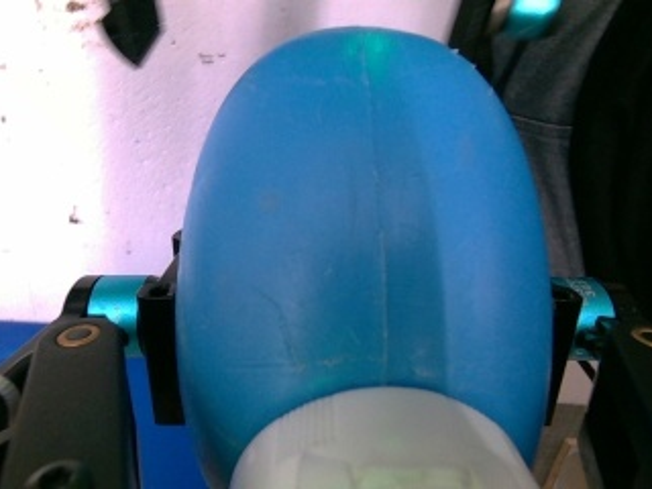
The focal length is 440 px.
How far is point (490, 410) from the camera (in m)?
0.06
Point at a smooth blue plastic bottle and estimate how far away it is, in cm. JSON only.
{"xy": [363, 269], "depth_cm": 6.5}
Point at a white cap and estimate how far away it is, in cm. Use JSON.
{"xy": [379, 437], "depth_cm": 5.3}
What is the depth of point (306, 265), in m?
0.07
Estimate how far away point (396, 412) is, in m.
0.06
